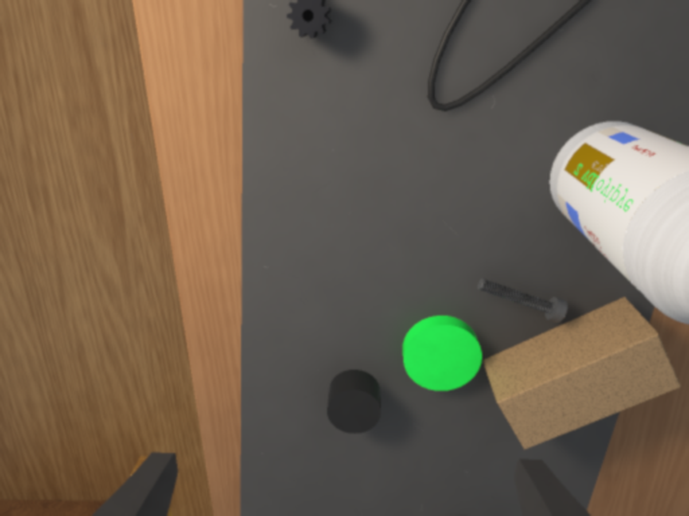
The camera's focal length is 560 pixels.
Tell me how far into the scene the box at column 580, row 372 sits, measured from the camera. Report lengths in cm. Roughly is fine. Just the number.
33

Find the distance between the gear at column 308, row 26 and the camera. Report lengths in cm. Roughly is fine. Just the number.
29

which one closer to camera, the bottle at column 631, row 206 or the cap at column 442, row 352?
bottle

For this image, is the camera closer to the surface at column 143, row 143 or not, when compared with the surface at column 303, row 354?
No

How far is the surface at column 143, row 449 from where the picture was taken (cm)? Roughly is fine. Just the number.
149

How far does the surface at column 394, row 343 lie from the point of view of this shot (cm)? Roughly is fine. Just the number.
39

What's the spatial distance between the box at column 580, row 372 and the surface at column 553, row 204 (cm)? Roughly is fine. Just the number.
10

